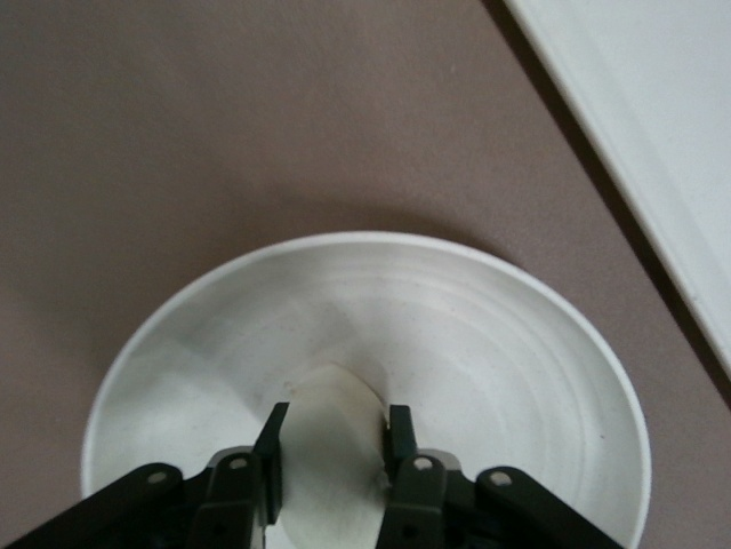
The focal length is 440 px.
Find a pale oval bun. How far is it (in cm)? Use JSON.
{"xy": [334, 440], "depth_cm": 13.1}
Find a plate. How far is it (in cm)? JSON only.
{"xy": [491, 332], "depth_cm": 16.0}
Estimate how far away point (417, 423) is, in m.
0.172
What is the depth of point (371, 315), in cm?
16.0
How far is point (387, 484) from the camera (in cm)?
12.7
